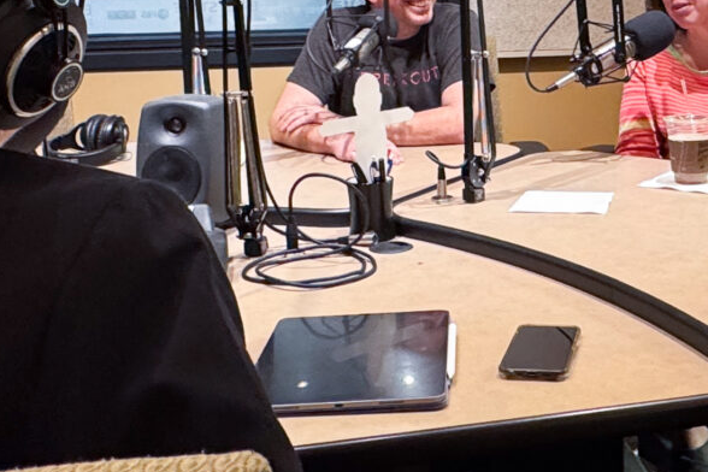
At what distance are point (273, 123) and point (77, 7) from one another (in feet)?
5.71

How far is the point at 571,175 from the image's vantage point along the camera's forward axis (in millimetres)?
2080

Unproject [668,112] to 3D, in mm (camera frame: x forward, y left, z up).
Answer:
(2348, -742, 291)

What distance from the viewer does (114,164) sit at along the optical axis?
242 cm

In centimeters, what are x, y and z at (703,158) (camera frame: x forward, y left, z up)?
(185, -65, 14)

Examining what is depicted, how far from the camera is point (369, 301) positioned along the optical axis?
53.4 inches

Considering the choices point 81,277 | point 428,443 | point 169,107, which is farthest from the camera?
point 169,107

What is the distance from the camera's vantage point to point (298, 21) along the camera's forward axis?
366cm

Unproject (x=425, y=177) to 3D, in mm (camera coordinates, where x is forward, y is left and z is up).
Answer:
(2168, -155, 126)

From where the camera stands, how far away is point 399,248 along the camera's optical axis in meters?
1.63

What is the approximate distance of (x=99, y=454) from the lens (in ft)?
2.02

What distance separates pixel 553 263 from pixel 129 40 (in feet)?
8.35

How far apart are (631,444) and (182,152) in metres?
1.09

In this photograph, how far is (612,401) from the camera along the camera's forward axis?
1.00 metres

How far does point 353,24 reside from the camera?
281 centimetres

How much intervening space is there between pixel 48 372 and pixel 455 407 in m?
0.50

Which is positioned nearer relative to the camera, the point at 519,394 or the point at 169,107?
the point at 519,394

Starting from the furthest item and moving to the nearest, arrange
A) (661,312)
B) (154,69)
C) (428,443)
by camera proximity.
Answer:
1. (154,69)
2. (661,312)
3. (428,443)

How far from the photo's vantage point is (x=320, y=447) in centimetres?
95

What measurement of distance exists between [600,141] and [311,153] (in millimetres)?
1595

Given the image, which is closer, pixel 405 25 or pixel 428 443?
pixel 428 443

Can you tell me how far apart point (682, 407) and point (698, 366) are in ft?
0.34

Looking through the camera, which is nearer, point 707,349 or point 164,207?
point 164,207
